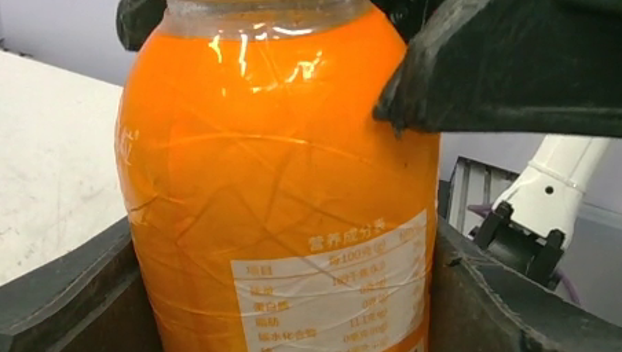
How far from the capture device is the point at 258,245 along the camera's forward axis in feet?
0.309

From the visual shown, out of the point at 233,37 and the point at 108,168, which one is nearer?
the point at 233,37

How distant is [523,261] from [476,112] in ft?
1.393

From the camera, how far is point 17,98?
80.3 centimetres

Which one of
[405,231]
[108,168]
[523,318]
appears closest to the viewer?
[523,318]

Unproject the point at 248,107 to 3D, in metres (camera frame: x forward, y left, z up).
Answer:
(0.088, 0.009, 0.010)

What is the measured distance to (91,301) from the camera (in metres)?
0.094

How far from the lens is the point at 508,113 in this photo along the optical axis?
0.100 m

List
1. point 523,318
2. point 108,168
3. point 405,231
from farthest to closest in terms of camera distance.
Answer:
point 108,168
point 405,231
point 523,318

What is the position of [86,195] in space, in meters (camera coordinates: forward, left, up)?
(0.670, 0.253, -0.022)

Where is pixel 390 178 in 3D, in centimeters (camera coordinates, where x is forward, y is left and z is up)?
(9.6, -1.3, 0.0)

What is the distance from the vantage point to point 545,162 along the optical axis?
49.9cm

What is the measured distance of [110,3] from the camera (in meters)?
0.859

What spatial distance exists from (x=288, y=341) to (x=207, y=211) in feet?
0.091

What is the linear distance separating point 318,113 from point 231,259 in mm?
27

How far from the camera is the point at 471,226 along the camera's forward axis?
28.27 inches

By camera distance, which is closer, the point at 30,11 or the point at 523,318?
the point at 523,318

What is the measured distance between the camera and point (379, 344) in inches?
4.26

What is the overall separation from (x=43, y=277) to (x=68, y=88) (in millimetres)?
813

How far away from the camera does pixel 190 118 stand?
90 millimetres

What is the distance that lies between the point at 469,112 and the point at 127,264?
0.067 meters

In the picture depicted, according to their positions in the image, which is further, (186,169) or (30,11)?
(30,11)

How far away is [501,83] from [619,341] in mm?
44
